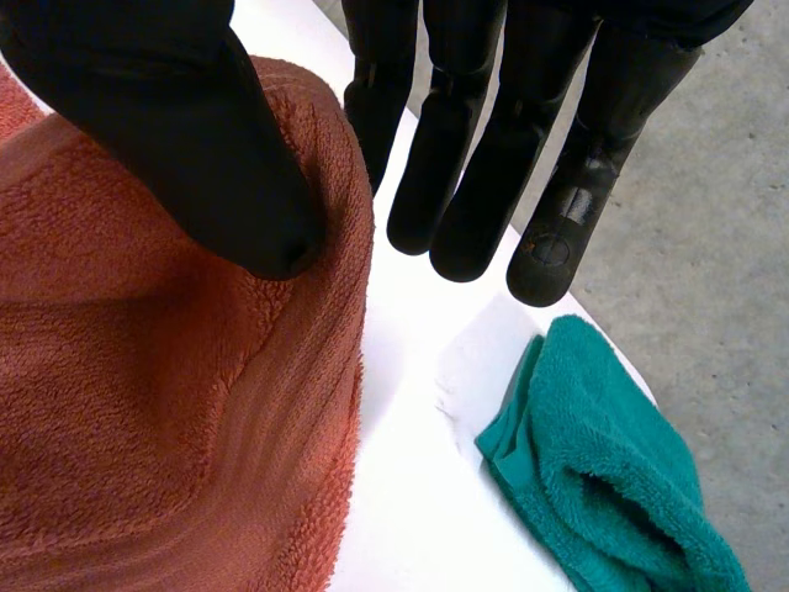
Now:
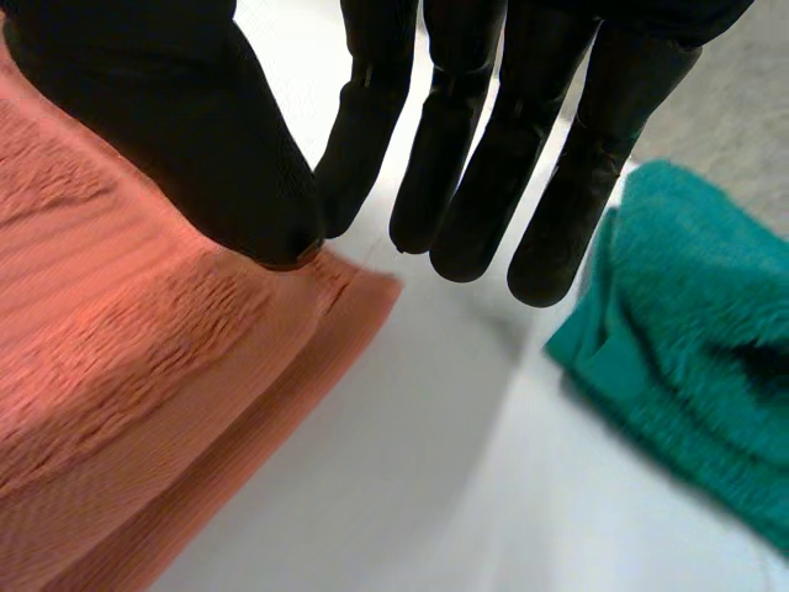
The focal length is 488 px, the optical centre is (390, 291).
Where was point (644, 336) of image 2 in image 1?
[535, 452]
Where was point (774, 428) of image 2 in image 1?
[589, 521]
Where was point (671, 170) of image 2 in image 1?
[580, 327]
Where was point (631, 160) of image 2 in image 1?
hidden
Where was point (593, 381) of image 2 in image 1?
[501, 472]
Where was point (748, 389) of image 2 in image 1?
[582, 496]
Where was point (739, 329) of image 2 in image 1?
[583, 465]
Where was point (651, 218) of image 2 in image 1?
[557, 374]
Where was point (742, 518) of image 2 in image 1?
[563, 568]
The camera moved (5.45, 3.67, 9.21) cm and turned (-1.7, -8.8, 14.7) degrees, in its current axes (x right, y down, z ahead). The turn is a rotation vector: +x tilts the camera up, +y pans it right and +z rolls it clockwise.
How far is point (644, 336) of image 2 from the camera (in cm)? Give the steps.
Same point in image 1: (535, 452)
Lens distortion: small
Without the rotation = (535, 452) rotated by (1.7, 8.8, -14.7) degrees = (656, 392)
Disparity in y = 392 - 336 = 56 px
Pixels from centre = 392 - 291 = 101 px
Depth = (focal length * move down - pixels from centre * move ahead) / disparity = (488 * 3.67 - 101 * 9.21) / 56 = (1790.96 - 930.21) / 56 = 860.75 / 56 = 15.4 cm
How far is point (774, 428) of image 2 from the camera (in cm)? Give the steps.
Same point in image 1: (589, 521)
Lens distortion: small
Without the rotation = (589, 521) rotated by (1.7, 8.8, -14.7) degrees = (735, 451)
Disparity in x = 735 - 774 = -39 px
Pixels from centre = 735 - 390 = 345 px
Depth = (focal length * move right - pixels from centre * move ahead) / disparity = (488 * 5.45 - 345 * 9.21) / (-39) = (2659.6 - 3177.45) / (-39) = -517.85 / (-39) = 13.3 cm
